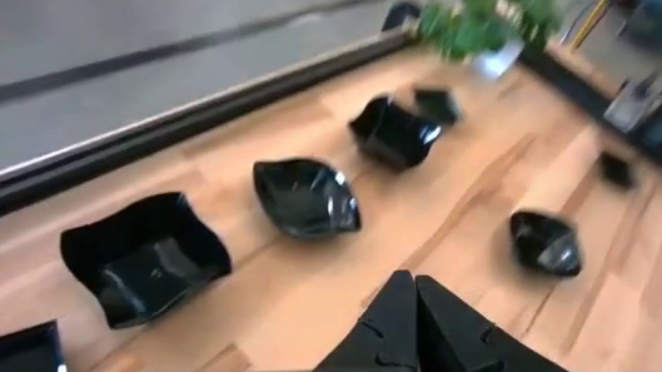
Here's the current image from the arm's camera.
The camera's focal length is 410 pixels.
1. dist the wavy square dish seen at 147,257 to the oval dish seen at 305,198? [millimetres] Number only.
119
